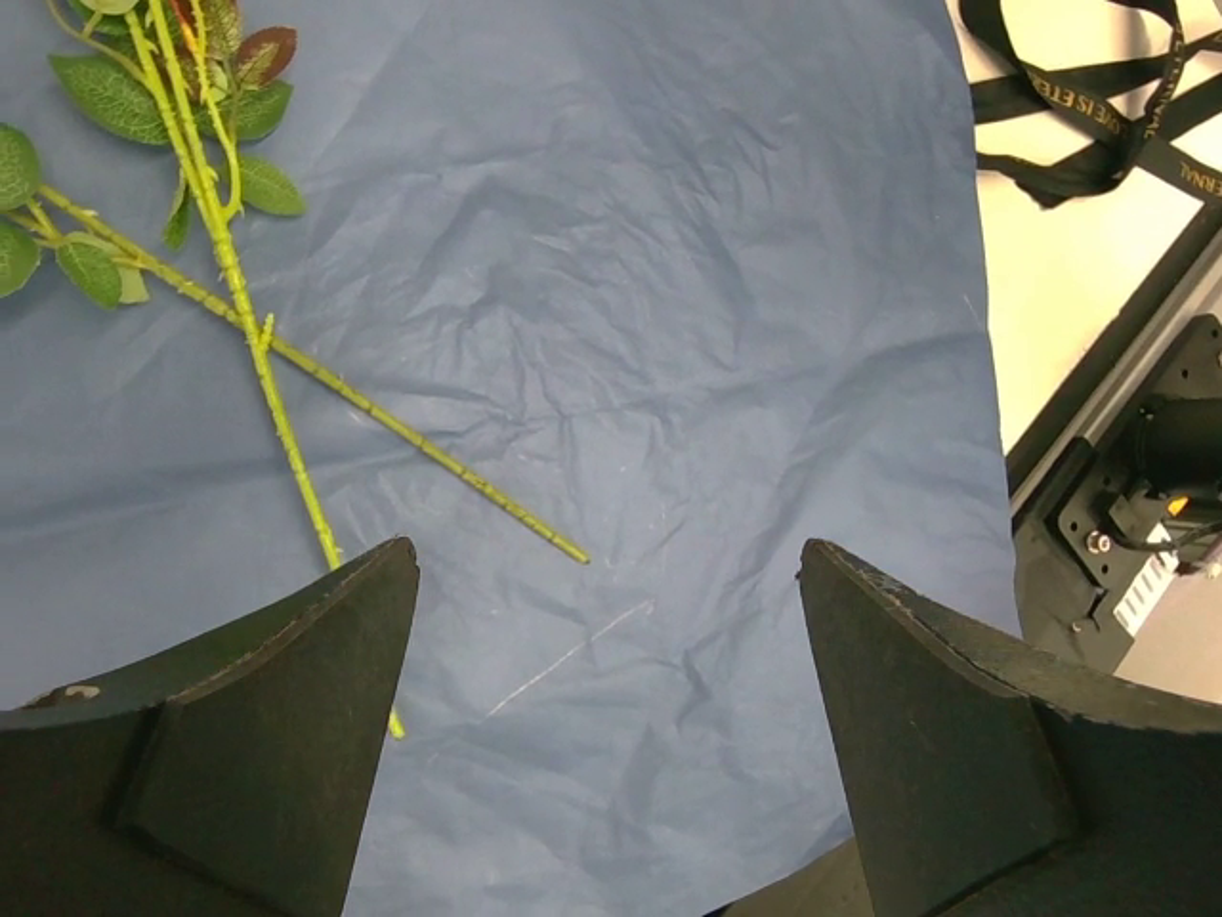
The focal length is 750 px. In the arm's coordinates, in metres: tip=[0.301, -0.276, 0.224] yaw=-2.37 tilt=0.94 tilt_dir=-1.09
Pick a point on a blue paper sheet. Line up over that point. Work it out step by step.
Blue paper sheet: pixel (646, 249)
Spot straight below the gripper: (451, 506)
Offset right in the picture ≈ 0.094 m
Offset up in the picture ≈ 0.126 m
Picture right, in the arm's axes = (cos(yaw), sin(yaw)) = (cos(-2.37), sin(-2.37)) = (-0.717, -0.697)
Picture up, in the arm's axes = (-sin(yaw), cos(yaw)) = (0.697, -0.717)
Move = offset right × picture right + offset up × picture up = 0.094 × (-0.717, -0.697) + 0.126 × (0.697, -0.717) = (0.020, -0.156) m
Target = tip + move = (0.301, -0.276) + (0.020, -0.156) = (0.321, -0.432) m
Distance to move = √(0.020² + (-0.156)²) = 0.157 m
Lined up before moving (within 0.02 m)? 0.157 ≥ 0.02, so no
